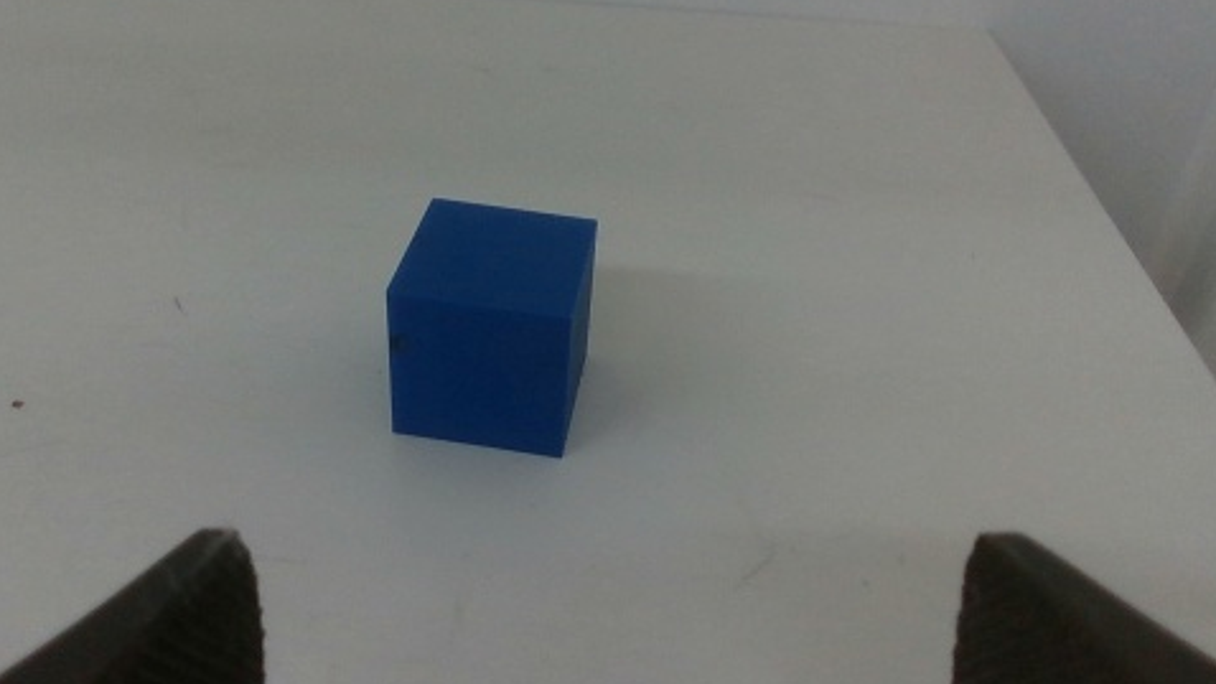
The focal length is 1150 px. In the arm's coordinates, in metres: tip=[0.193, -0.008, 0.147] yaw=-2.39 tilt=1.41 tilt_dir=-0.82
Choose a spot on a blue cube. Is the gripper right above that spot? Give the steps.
Blue cube: at (484, 324)
Going straight down, the gripper lands: below the picture
Error right in the picture ≈ -0.023 m
Error up in the picture ≈ 0.170 m
Picture right, in the arm's axes = (cos(yaw), sin(yaw)) = (cos(-2.39), sin(-2.39)) = (-0.731, -0.683)
Picture up, in the arm's axes = (-sin(yaw), cos(yaw)) = (0.683, -0.731)
Move = error right · picture right + error up · picture up = -0.023 · (-0.731, -0.683) + 0.170 · (0.683, -0.731) = (0.133, -0.109) m
Target = tip + move = (0.193, -0.008) + (0.133, -0.109) = (0.326, -0.117) m
Distance to move = √(0.133² + (-0.109)²) = 0.172 m
Lined up (within 0.02 m)? 0.172 ≥ 0.02, so no
